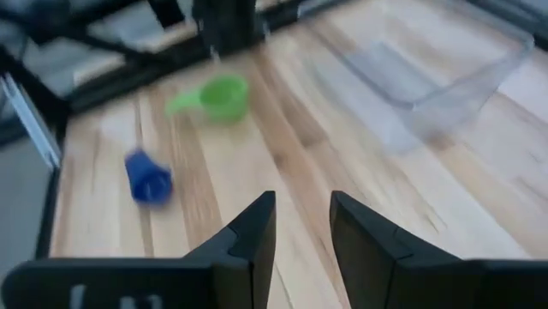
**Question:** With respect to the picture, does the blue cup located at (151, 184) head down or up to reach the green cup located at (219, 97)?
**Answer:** up

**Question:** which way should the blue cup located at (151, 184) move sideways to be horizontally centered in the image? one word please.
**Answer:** right

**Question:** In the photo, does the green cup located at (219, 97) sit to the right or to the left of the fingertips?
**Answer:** left

